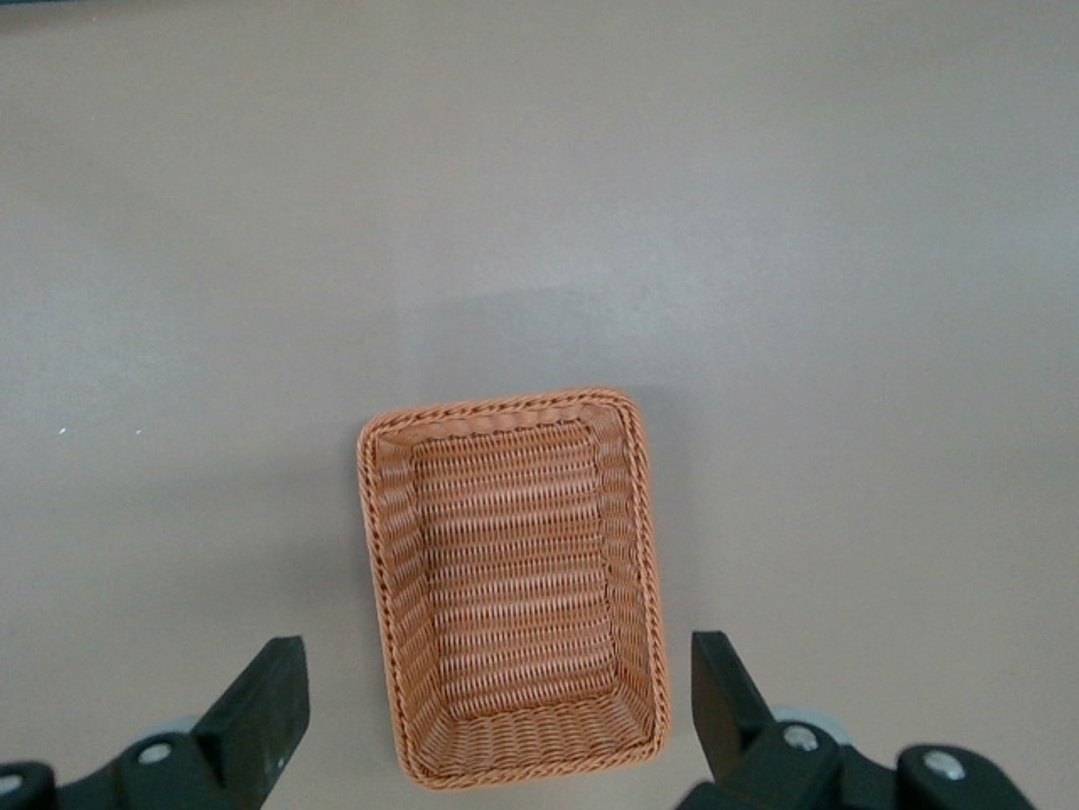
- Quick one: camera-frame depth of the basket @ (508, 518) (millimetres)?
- 614 mm
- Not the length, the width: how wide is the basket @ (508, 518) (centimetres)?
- 24.1 cm
